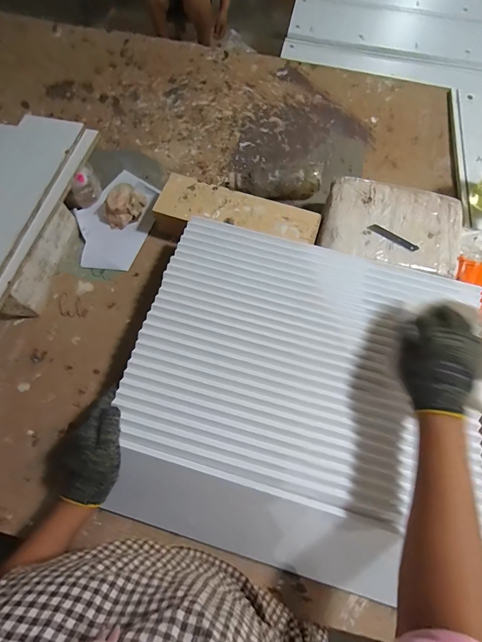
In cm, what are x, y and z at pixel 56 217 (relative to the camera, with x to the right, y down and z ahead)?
(-36.0, -20.3, 62.1)

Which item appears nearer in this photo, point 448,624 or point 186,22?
point 448,624

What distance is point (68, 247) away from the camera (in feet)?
2.220

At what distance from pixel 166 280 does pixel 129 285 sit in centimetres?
15.2

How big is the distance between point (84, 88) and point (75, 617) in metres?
1.049

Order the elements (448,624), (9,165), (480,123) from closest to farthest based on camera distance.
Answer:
(448,624), (9,165), (480,123)

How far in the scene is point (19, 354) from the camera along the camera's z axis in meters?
0.613

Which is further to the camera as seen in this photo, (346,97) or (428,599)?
(346,97)

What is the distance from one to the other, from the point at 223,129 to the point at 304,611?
39.56 inches

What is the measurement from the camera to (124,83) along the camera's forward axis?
850 millimetres

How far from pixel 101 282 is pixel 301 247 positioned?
0.418 m

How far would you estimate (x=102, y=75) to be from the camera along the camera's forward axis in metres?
0.860

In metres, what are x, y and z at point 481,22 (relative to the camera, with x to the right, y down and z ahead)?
(0.849, -1.055, 1.123)

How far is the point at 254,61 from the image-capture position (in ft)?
2.900

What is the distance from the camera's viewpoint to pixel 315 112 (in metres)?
0.845

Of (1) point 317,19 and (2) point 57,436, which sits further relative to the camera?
(1) point 317,19

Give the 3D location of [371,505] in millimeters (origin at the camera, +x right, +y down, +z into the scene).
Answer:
(179, 253, 435)

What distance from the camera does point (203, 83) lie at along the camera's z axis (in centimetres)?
86.4

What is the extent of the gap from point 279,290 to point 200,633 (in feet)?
1.516

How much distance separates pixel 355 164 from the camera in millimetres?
791

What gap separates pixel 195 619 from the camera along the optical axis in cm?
21.9

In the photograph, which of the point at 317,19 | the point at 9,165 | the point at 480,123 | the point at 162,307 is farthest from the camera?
the point at 317,19

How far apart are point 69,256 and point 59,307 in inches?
4.69
